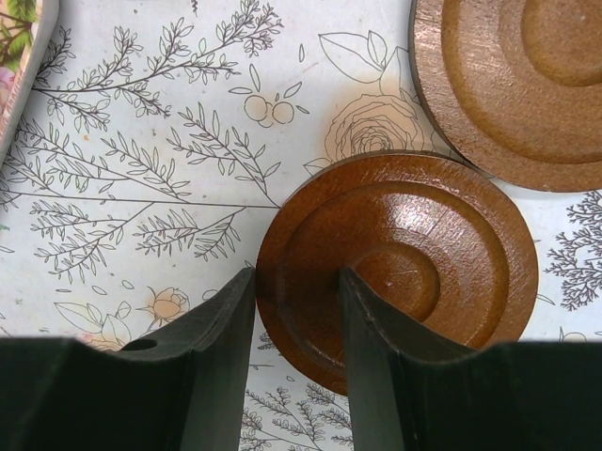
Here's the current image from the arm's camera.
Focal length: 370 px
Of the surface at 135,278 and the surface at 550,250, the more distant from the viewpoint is the surface at 135,278.
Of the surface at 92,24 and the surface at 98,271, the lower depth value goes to the surface at 92,24.
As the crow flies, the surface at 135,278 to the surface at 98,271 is two centimetres.
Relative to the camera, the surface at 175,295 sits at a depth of seventeen centimetres.
